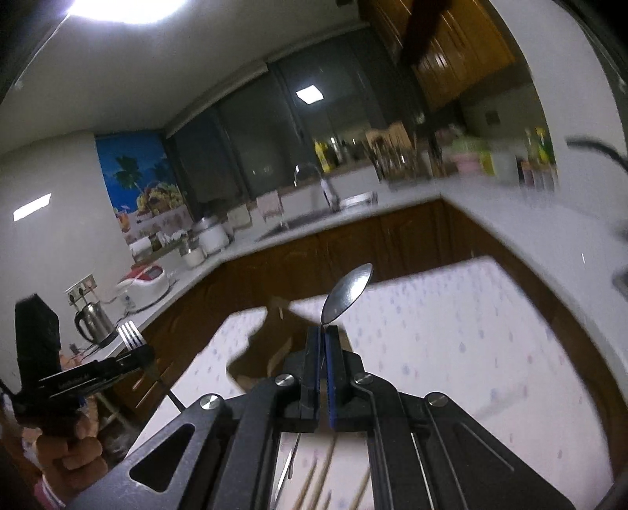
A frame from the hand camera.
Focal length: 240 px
[INFO] nearest pick (the surface at column 152, row 311, the surface at column 489, row 166): The surface at column 489, row 166.
[INFO] range to the surface at column 196, row 230: 1.77 meters.
[INFO] farther target (the surface at column 328, row 281, the surface at column 144, row 278): The surface at column 328, row 281.
[INFO] point-to-point distance the surface at column 489, row 166–the surface at column 328, row 281: 1.08 meters.
[INFO] the surface at column 388, row 97 distance from viewpoint: 1.46 meters.
